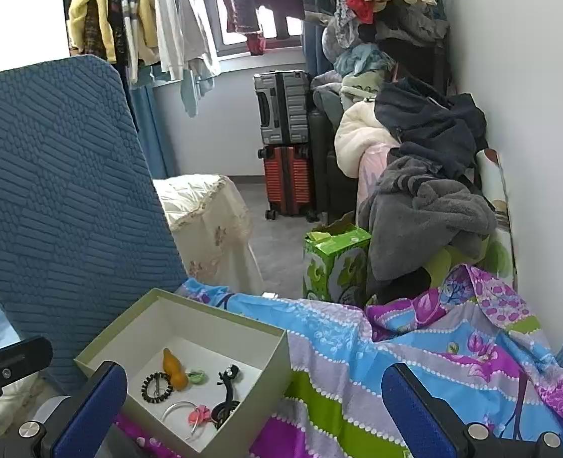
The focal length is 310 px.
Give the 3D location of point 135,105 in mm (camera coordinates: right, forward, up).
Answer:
(-1102, 2098, 1020)

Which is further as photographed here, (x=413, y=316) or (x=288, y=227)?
(x=288, y=227)

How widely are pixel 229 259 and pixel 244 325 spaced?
537 mm

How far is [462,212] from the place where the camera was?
59.4 centimetres

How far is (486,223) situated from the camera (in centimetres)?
57.2

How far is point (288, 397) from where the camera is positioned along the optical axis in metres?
0.369

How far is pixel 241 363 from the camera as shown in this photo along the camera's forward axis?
1.422 feet

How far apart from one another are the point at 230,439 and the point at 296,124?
1.496 meters

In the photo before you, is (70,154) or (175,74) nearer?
(70,154)

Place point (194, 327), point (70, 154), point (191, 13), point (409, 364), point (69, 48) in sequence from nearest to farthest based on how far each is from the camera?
point (70, 154) < point (409, 364) < point (194, 327) < point (191, 13) < point (69, 48)

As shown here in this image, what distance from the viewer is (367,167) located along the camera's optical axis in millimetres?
1070

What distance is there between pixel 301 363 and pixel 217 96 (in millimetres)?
2179

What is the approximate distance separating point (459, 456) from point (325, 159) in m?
1.512

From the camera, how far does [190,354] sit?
459 mm

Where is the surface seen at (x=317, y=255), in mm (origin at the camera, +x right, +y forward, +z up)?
(101, 852, -71)

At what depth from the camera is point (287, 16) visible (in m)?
1.157

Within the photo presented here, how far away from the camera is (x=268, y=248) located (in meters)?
1.569

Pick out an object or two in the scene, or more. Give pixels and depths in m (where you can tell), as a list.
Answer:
- orange gourd charm [174,367]: 0.410 m
- pink-bowed ring [192,415]
- open olive-green box [254,421]: 0.302 m
- black hair tie [156,388]
- black clip [227,386]: 0.384 m
- colourful flowered cloth [373,392]: 0.369 m
